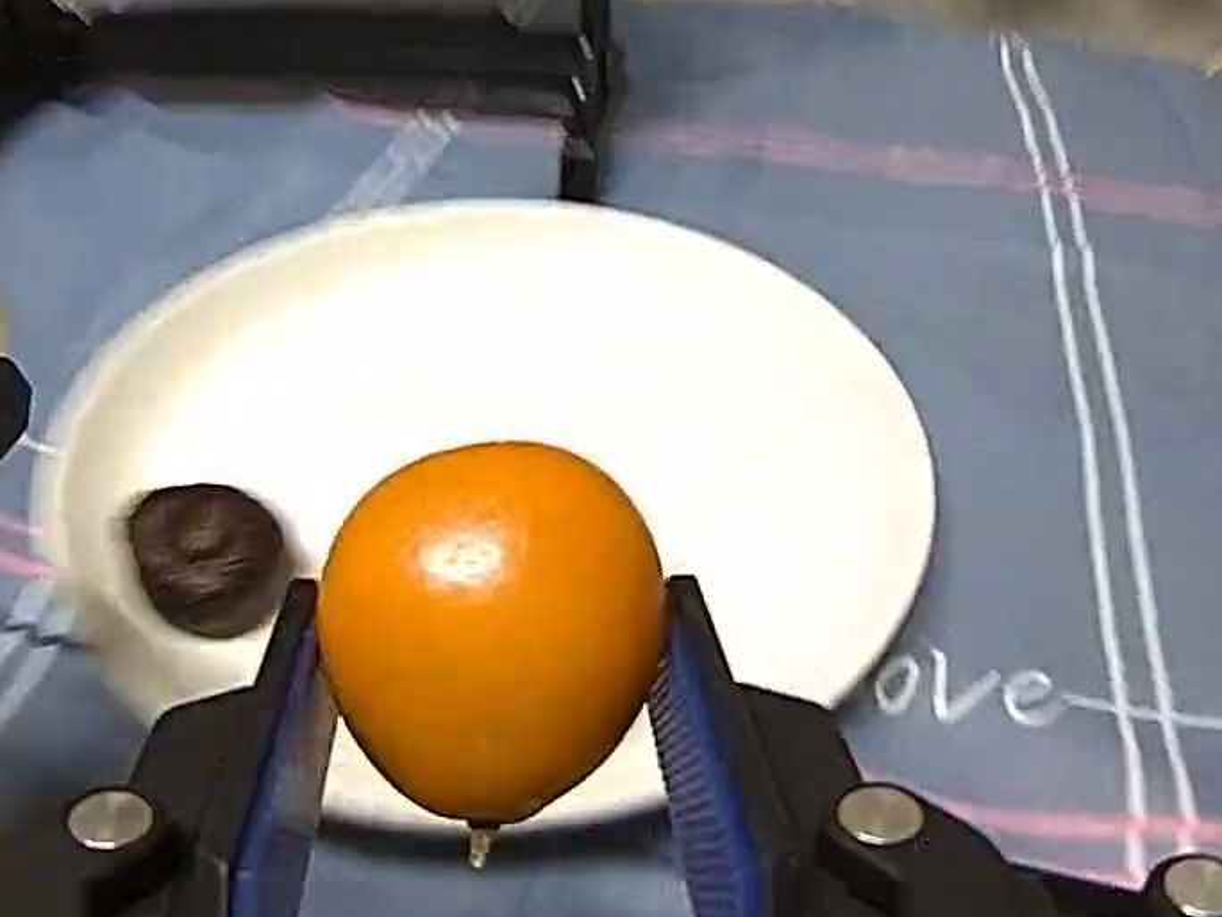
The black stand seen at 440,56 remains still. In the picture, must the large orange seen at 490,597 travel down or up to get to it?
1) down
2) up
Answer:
2) up
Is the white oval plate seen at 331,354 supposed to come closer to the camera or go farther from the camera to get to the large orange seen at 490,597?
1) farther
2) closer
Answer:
2) closer
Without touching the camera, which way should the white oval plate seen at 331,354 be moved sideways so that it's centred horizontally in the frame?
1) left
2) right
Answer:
2) right
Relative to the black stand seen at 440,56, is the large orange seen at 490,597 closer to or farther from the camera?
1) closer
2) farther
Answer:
1) closer
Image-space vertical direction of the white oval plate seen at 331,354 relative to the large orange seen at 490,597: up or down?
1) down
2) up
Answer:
2) up
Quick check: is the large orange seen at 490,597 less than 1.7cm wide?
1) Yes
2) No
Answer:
2) No
